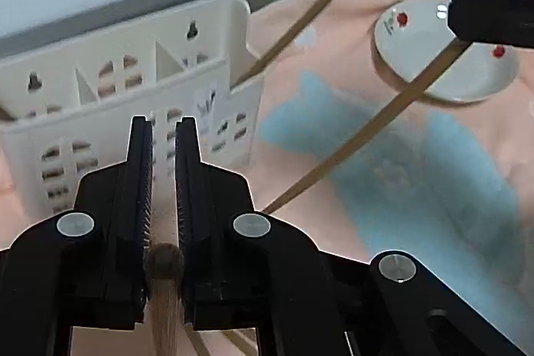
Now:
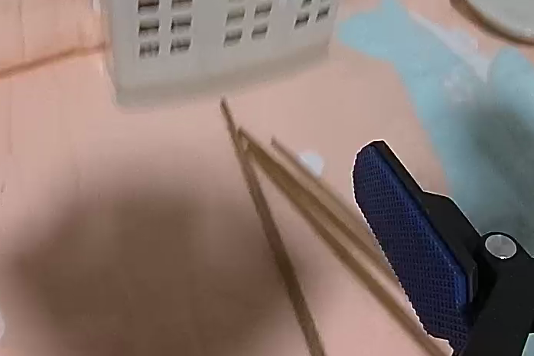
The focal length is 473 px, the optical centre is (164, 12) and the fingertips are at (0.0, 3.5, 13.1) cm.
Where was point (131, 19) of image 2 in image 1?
[37, 189]
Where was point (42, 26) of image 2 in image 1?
out of view
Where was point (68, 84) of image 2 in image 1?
out of view
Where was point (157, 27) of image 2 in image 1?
[66, 189]
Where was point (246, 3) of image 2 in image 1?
[156, 151]
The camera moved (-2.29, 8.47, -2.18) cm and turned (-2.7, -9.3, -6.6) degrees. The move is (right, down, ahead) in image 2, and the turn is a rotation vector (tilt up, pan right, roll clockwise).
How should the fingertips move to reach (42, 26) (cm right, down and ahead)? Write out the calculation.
In image 1: out of view, so can't triangulate
Depth by eye ≈ 37.6 cm
Right of the camera ≈ -9.9 cm
Down from the camera ≈ 1.1 cm
Offset = (right, down, depth) - fingertips = (-9.9, 1.1, 37.6) - (0.0, 3.5, 13.1) = (-9.9, -2.4, 24.5) cm
Between the fingers? no
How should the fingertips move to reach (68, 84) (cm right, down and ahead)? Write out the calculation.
In image 1: out of view, so can't triangulate
Depth by eye ≈ 37.4 cm
Right of the camera ≈ -7.7 cm
Down from the camera ≈ 5.8 cm
Offset = (right, down, depth) - fingertips = (-7.7, 5.8, 37.4) - (0.0, 3.5, 13.1) = (-7.7, 2.3, 24.3) cm
Between the fingers? no
